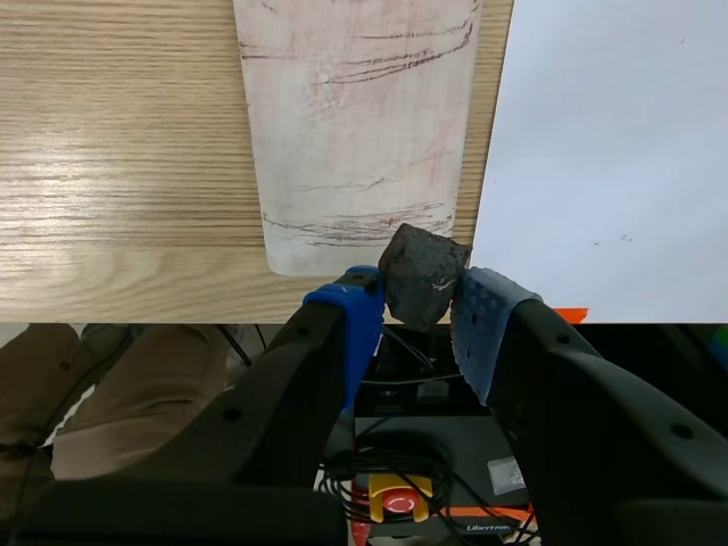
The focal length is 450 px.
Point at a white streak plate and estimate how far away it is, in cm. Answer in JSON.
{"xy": [358, 125], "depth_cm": 12.5}
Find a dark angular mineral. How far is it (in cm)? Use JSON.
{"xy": [423, 274], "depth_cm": 12.4}
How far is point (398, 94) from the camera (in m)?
0.120
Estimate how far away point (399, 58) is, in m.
0.115
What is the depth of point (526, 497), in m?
0.533
